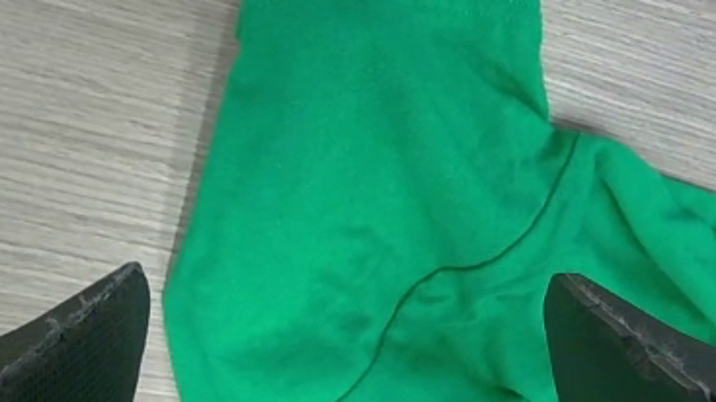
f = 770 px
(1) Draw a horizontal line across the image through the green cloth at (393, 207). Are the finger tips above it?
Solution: no
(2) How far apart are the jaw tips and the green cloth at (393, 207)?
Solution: approximately 4.5 inches
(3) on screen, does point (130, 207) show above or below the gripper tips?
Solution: above
